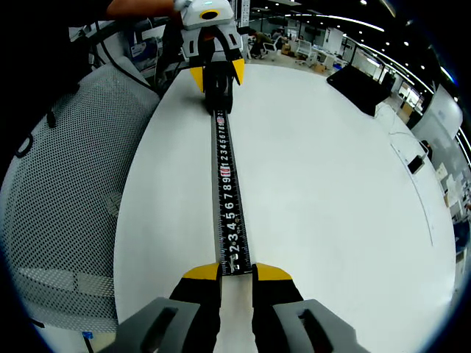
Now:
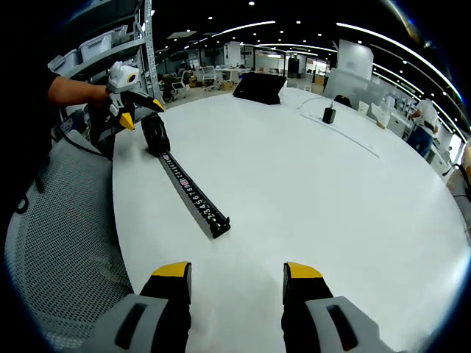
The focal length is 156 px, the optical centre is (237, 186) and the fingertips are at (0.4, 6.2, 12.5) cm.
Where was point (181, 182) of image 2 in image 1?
[221, 162]
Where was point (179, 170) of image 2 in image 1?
[228, 144]
